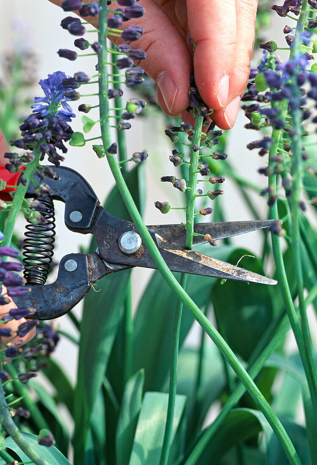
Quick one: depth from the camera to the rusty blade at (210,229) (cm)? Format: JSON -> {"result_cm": 24.2}
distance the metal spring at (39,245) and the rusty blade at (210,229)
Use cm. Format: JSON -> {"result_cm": 6.6}
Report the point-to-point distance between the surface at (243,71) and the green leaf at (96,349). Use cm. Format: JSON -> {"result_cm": 14.3}
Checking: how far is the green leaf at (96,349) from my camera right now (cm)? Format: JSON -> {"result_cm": 29.7}
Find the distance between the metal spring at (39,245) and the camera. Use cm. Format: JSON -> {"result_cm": 24.2}
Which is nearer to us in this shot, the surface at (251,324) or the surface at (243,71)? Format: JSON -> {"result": "surface at (243,71)"}
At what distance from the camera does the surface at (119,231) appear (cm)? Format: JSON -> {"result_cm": 24.9}
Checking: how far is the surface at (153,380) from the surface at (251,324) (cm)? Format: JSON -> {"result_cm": 6.0}
